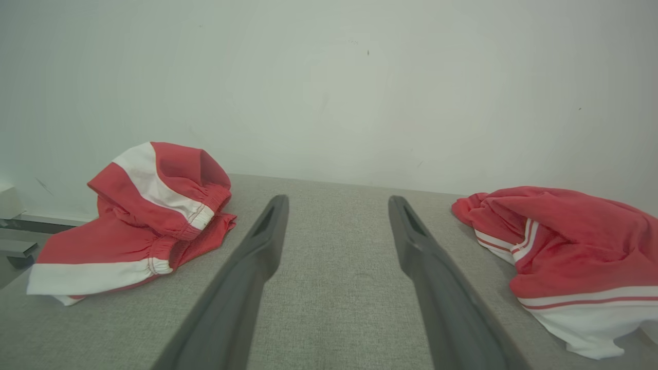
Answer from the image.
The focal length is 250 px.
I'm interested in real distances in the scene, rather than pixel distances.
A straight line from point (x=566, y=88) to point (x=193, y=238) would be 860 mm long.
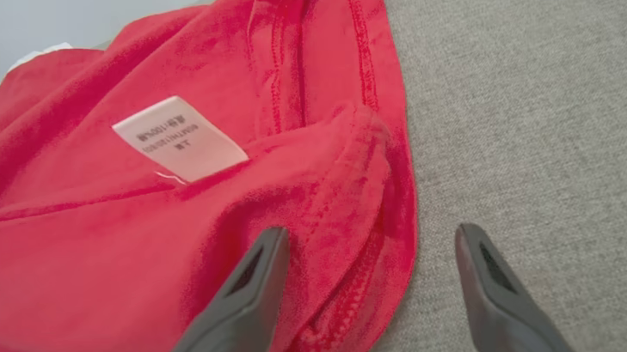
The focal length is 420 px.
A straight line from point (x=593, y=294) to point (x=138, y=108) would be 218 mm long.
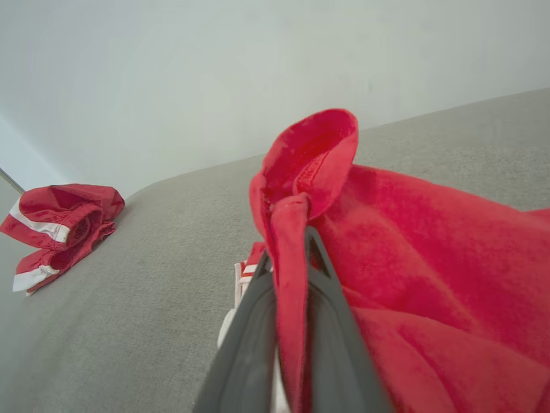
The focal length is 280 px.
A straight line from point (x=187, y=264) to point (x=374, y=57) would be 459 mm long.
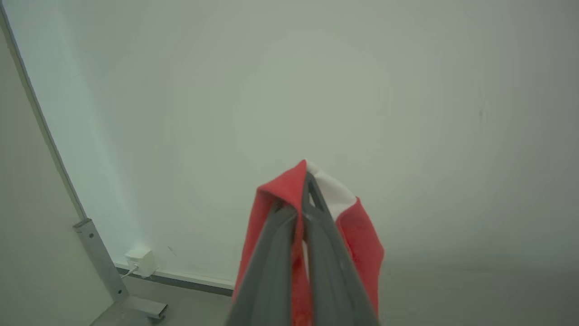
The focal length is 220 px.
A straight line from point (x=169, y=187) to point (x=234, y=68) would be 407 mm long.
